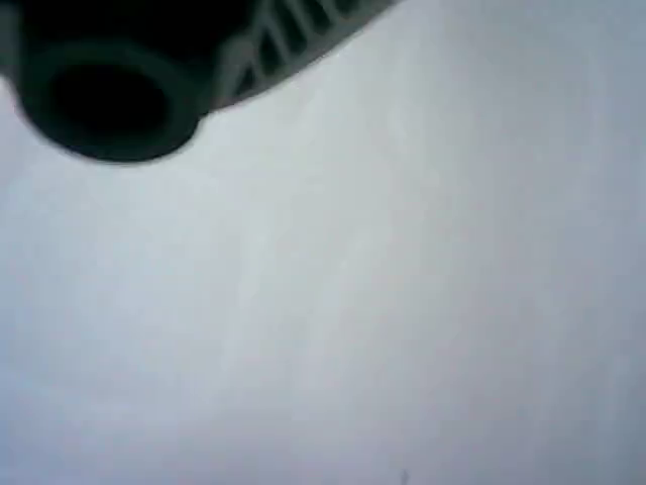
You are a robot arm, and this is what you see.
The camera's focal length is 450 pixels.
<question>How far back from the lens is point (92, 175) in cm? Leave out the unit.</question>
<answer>22.5</answer>
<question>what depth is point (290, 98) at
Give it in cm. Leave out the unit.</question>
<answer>21.7</answer>
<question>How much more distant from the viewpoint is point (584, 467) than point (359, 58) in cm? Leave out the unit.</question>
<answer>4.6</answer>
